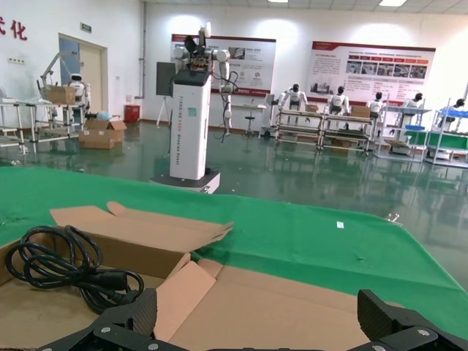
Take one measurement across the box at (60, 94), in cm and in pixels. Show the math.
True size ≈ 27.8 cm
Edges: (60, 104), (61, 86)
Size in the image = √((61 − 60)² + (104 − 86)²) = 18 px
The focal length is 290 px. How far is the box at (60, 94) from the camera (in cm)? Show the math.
Distance = focal length × true size ÷ size in the image = 290 × 27.8 ÷ 18 = 447.9 cm
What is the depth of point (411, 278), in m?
0.49
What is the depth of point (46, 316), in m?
0.35
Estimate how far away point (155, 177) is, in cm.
263.9
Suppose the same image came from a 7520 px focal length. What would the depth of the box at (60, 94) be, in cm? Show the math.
Distance = focal length × true size ÷ size in the image = 7520 × 27.8 ÷ 18 = 11614.2 cm
